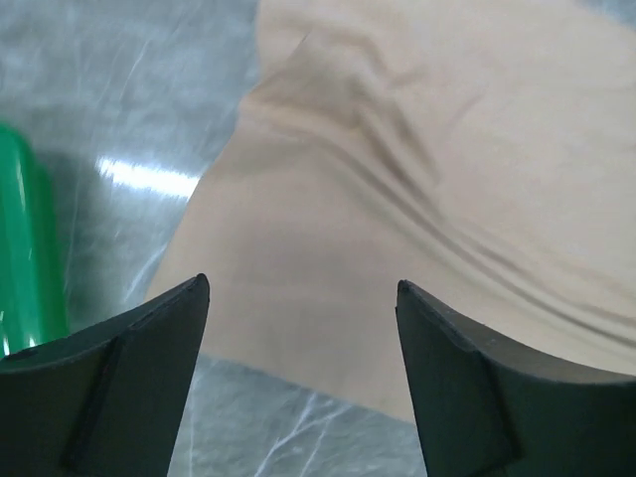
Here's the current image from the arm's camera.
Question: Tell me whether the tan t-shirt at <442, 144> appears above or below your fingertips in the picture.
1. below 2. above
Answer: 2. above

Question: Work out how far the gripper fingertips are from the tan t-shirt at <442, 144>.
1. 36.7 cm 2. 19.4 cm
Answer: 2. 19.4 cm

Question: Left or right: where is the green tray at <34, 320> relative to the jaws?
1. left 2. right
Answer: 1. left

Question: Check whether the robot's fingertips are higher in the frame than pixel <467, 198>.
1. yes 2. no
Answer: 2. no

